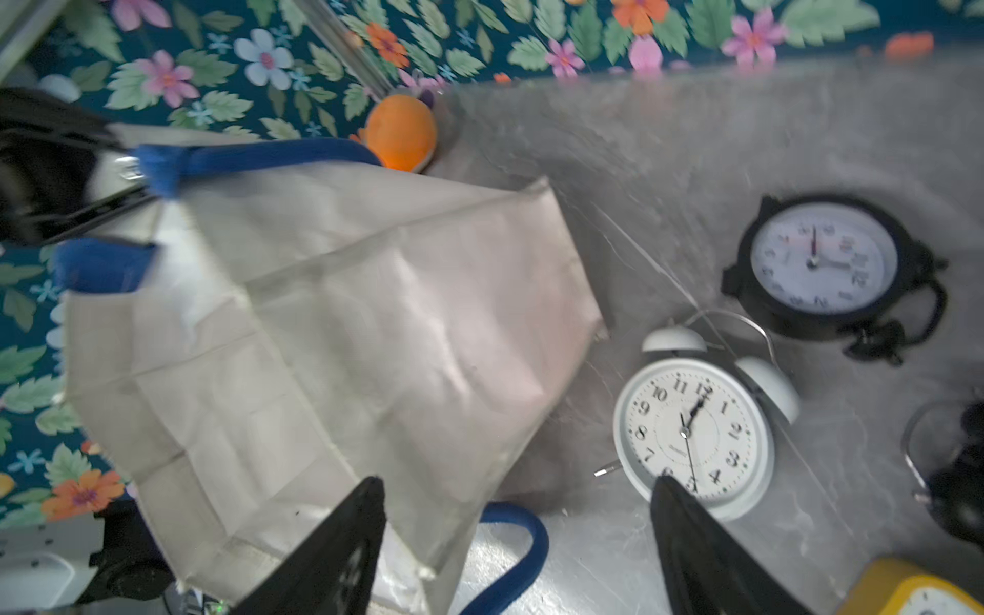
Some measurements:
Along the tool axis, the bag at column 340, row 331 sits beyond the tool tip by 8 centimeters.
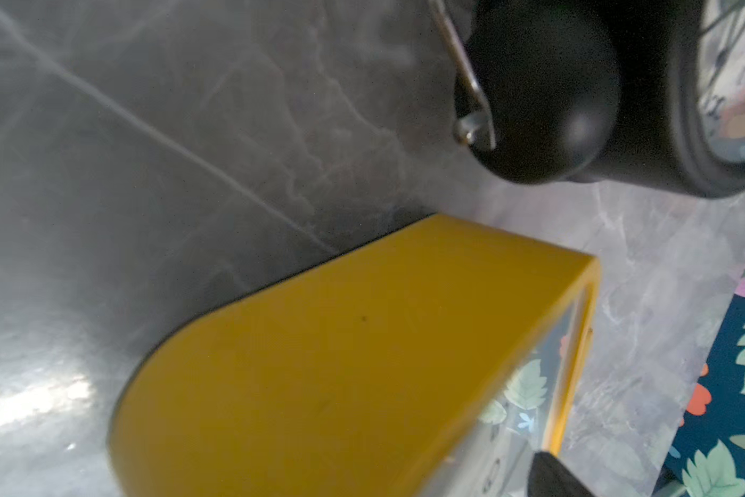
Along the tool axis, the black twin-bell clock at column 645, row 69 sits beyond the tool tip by 1 centimeter.
